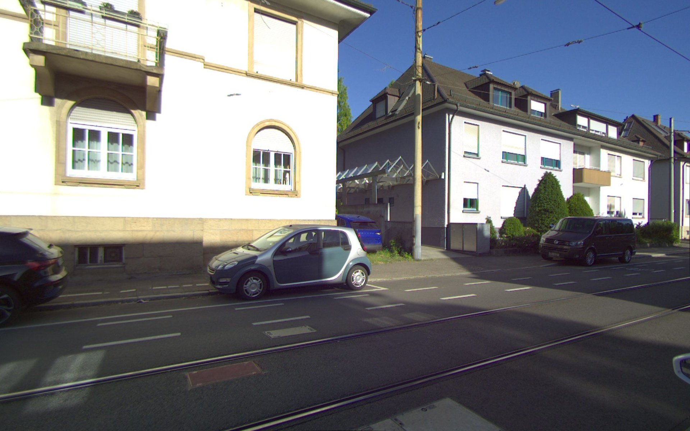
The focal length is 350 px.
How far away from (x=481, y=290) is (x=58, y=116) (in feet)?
34.2

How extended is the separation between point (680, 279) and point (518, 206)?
37.8 ft

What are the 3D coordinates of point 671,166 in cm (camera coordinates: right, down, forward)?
(3032, -464, 3318)

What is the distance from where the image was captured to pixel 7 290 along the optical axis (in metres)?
5.21

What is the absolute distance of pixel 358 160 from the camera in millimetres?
24447

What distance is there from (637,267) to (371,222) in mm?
9619

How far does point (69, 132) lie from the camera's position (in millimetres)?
8416

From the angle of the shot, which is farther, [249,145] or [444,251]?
[444,251]

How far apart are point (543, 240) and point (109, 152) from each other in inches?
620

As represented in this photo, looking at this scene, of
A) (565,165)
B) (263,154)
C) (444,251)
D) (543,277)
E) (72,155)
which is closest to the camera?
(72,155)

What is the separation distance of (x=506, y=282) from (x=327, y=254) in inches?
195

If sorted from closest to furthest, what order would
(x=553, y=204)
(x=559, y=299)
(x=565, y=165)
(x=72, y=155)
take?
(x=559, y=299), (x=72, y=155), (x=553, y=204), (x=565, y=165)

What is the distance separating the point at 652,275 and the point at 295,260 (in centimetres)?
1065

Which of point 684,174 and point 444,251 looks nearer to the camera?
point 444,251

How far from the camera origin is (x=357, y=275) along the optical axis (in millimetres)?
8375

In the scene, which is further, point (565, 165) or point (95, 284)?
point (565, 165)

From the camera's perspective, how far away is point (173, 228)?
9368 millimetres

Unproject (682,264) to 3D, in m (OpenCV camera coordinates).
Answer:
(12.64, 1.69, 13.35)

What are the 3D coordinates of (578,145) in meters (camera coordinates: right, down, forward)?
(16.58, -5.02, 25.44)

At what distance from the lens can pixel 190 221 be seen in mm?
9540

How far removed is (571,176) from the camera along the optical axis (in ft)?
77.0

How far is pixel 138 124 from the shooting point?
898 cm

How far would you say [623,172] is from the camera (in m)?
27.5
